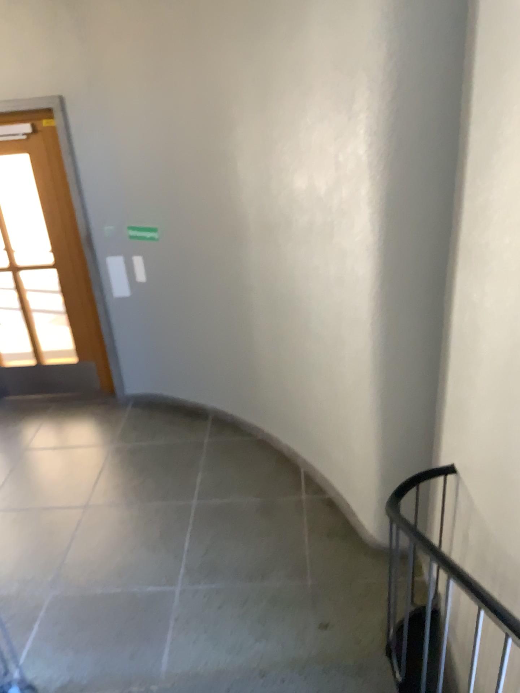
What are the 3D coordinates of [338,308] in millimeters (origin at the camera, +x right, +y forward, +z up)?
(435, 3160, 165)

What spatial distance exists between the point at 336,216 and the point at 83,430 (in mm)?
2842

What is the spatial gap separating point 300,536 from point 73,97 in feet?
10.8

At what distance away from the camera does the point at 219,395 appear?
465 centimetres

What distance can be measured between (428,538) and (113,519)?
1.95 m

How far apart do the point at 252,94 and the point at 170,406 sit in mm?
2643

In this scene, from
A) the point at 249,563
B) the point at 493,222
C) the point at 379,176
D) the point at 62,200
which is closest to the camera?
the point at 493,222

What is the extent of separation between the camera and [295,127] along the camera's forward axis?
305cm

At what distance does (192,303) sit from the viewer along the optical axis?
4402mm

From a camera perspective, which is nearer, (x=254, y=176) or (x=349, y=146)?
(x=349, y=146)

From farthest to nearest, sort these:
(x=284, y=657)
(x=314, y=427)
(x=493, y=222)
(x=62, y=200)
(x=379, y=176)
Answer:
1. (x=62, y=200)
2. (x=314, y=427)
3. (x=284, y=657)
4. (x=379, y=176)
5. (x=493, y=222)

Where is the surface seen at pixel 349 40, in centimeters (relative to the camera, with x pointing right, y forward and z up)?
(38, 245, 126)

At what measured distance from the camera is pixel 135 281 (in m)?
4.59

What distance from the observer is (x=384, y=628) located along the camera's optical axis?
2.41 m

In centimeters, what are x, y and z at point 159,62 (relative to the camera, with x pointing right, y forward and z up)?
(-63, 366, 175)

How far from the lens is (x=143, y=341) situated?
4.85 metres

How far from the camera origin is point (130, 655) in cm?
287

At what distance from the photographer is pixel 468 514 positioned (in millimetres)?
2395

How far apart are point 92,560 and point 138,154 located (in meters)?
2.69

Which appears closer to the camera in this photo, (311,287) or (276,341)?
(311,287)

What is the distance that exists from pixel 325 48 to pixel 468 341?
4.82ft

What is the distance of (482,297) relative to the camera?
215 cm

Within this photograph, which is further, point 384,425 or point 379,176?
point 384,425
